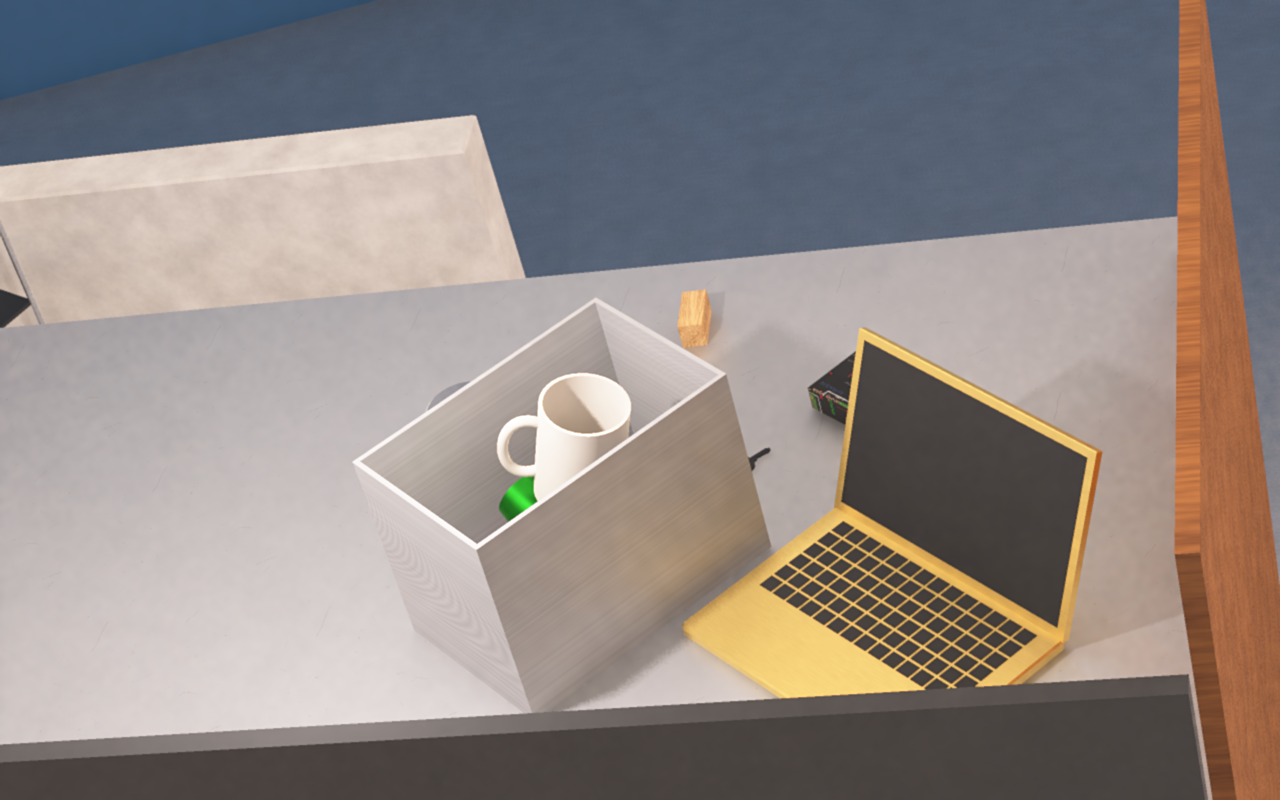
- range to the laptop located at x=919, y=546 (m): 3.0
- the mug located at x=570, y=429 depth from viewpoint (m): 3.0
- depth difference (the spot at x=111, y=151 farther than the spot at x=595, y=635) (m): 2.4
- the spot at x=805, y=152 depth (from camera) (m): 4.9
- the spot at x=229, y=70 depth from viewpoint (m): 5.4
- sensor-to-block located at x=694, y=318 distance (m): 3.3
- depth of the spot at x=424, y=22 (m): 5.4
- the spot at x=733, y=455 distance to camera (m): 2.9
